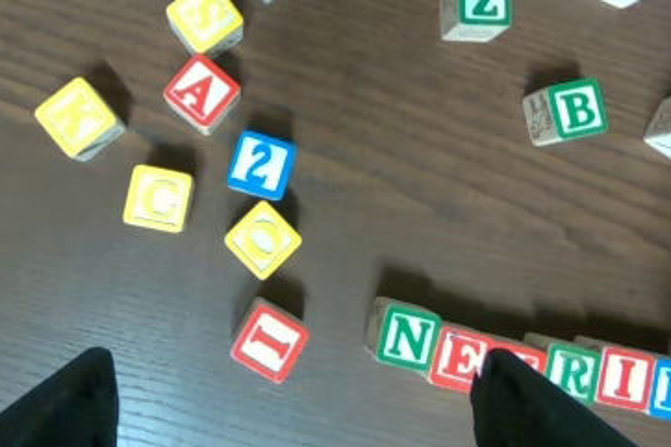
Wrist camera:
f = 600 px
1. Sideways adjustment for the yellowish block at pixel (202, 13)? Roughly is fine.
5 cm left
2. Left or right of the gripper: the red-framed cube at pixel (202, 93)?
Left
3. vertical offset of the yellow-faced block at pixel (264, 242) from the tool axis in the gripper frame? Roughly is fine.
10 cm down
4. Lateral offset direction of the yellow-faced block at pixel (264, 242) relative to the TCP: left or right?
Left
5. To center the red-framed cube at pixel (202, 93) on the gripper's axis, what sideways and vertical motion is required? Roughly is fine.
5 cm left, 3 cm down
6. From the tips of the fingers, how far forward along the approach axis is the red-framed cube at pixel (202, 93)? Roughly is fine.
22 cm
